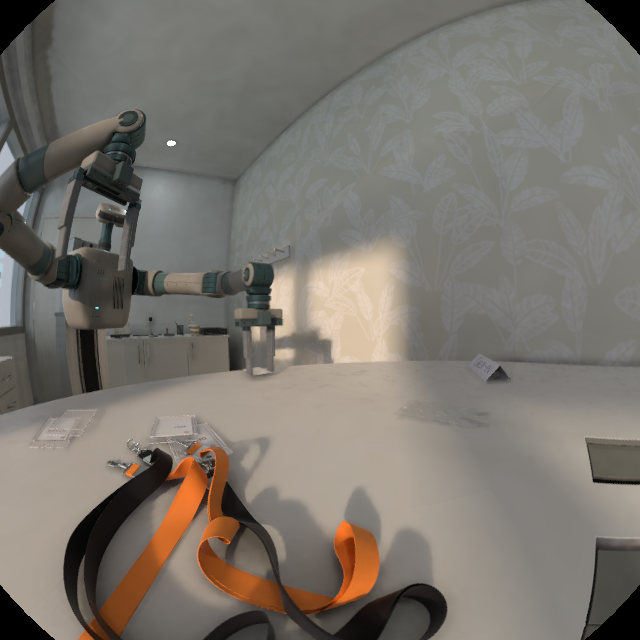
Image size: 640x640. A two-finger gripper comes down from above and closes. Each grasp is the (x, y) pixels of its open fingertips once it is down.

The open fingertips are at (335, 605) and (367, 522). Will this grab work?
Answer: No

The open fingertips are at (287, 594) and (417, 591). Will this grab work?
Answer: No

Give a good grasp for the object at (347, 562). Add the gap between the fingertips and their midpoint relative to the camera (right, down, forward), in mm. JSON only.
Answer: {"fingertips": [[316, 568], [394, 565]], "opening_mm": 49, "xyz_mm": [22, 154, 99]}

